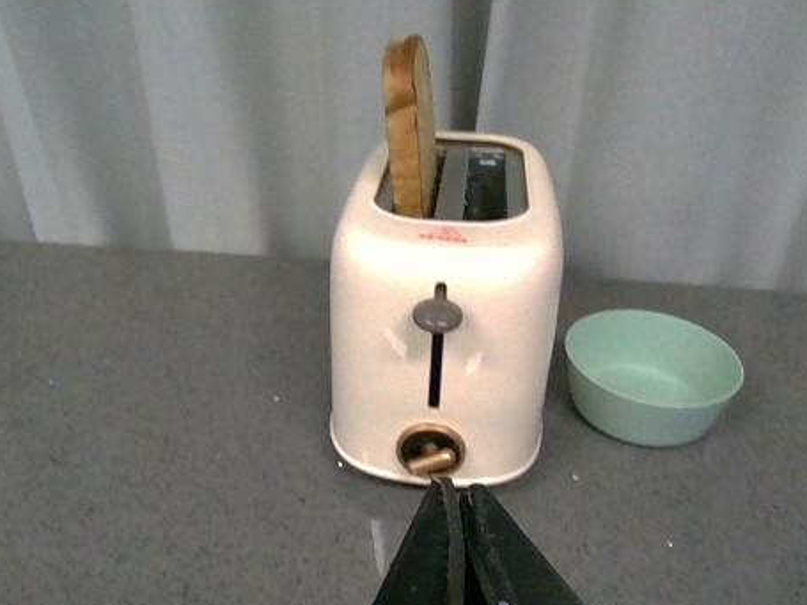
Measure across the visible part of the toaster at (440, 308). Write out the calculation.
True size: about 11.9 cm
Edge pixels: (330, 308), (556, 308)
Size in pixels = 556 - 330 = 226 px
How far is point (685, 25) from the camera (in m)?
0.550
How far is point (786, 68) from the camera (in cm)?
55.9
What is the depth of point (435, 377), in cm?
37.2
